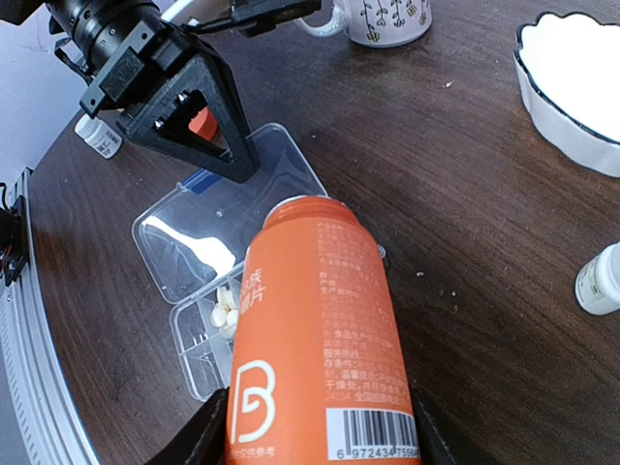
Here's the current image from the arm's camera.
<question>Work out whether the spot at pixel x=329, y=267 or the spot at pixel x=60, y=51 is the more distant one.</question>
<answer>spot at pixel x=60, y=51</answer>
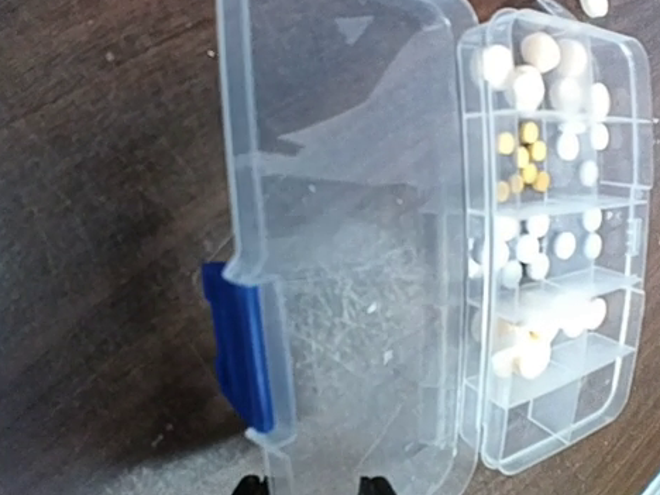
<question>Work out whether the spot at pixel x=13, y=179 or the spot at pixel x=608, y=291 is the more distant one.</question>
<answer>spot at pixel x=608, y=291</answer>
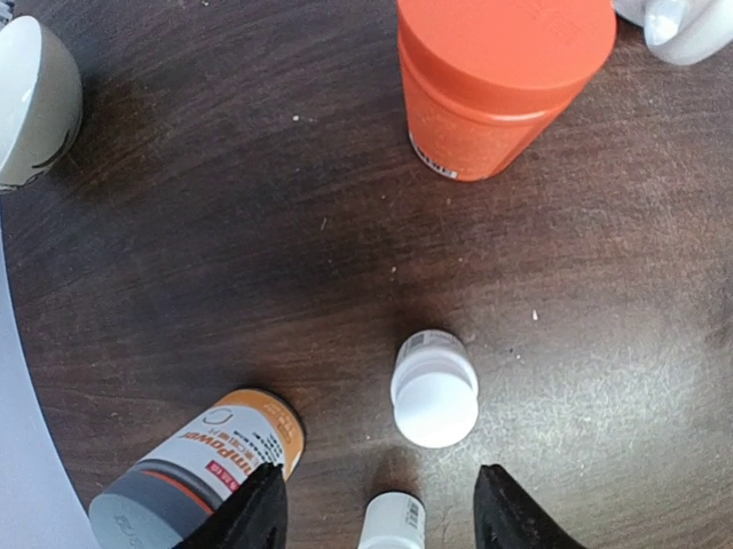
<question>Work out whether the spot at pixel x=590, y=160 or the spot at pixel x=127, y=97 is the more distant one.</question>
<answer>spot at pixel x=127, y=97</answer>
